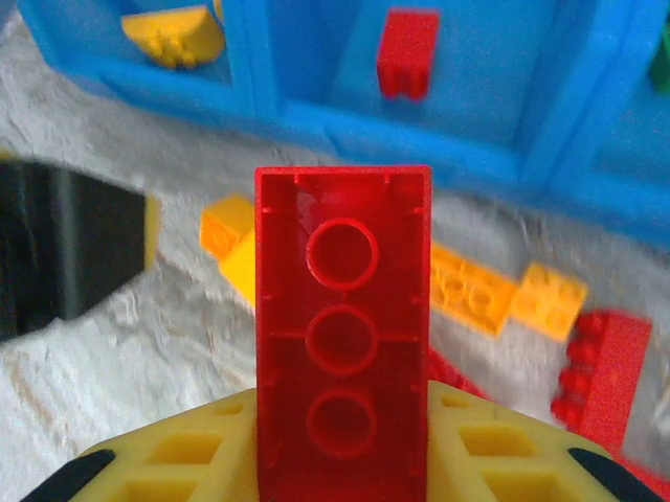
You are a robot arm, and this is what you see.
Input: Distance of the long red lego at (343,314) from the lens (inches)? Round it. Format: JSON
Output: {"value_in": 3}
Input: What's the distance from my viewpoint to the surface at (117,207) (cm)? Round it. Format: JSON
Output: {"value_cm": 16}
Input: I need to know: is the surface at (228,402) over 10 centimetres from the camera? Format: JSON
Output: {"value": false}
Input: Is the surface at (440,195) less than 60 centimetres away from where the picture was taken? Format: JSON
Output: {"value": true}
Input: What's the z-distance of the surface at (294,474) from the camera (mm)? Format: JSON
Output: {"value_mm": 80}
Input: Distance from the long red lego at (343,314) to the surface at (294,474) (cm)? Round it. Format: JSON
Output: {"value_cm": 3}
